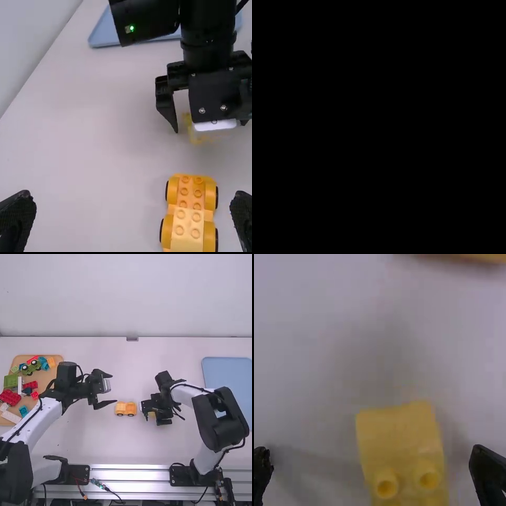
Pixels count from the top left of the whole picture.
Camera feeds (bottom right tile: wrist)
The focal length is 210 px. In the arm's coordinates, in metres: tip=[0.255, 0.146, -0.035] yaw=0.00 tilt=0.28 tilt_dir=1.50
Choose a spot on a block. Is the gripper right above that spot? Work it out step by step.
Block: at (402, 448)
Where the gripper would land: (370, 458)
Error right in the picture ≈ 0.012 m
Error up in the picture ≈ 0.014 m
Picture right, in the arm's axes = (cos(yaw), sin(yaw)) = (cos(0.00), sin(0.00)) = (1.000, 0.000)
Picture up, in the arm's axes = (-sin(yaw), cos(yaw)) = (0.000, 1.000)
Move = error right · picture right + error up · picture up = 0.012 · (1.000, 0.000) + 0.014 · (0.000, 1.000) = (0.012, 0.014) m
Target = tip + move = (0.255, 0.146) + (0.012, 0.014) = (0.267, 0.160) m
Distance to move = √(0.012² + 0.014²) = 0.018 m
Lined up (within 0.02 m)? 0.018 < 0.02, so yes
